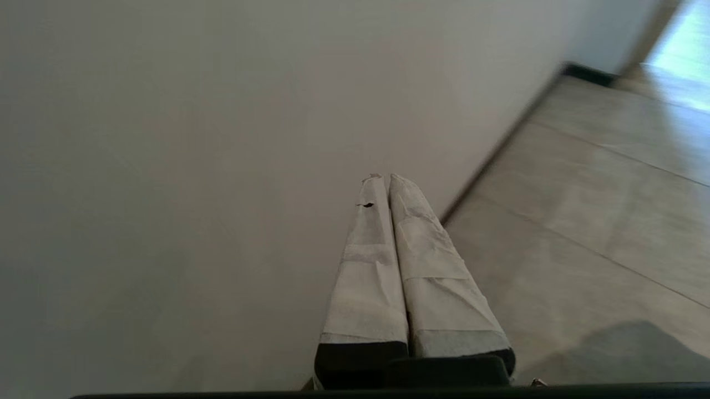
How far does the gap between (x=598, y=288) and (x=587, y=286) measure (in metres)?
0.023

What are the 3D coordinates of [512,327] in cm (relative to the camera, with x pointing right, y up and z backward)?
(34.1, -27.1, -78.6)

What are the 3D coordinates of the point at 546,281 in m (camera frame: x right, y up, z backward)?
(0.452, -0.183, -0.854)

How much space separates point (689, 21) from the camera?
67.66 inches

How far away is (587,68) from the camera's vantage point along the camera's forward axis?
54.93 inches

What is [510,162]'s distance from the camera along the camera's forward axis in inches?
44.57

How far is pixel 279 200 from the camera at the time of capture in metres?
0.348

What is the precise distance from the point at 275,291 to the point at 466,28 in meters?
0.439

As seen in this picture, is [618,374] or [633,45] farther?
[633,45]

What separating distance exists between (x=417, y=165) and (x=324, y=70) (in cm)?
33.2

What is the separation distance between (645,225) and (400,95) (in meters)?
0.897

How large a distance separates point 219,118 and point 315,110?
0.327ft

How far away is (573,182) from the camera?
1.065 m

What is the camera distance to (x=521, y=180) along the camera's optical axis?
3.533 ft

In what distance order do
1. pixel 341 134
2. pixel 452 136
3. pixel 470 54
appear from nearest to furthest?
1. pixel 341 134
2. pixel 470 54
3. pixel 452 136

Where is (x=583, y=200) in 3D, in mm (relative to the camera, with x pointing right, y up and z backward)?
(647, 13, -1019)

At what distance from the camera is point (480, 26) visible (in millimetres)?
540

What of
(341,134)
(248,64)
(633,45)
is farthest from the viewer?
(633,45)

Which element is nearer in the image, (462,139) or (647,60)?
(462,139)

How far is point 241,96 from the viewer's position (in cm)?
25.4

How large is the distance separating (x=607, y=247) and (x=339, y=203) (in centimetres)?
81.0

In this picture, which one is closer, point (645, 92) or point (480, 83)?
point (480, 83)

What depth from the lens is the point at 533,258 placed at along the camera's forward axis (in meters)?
0.896
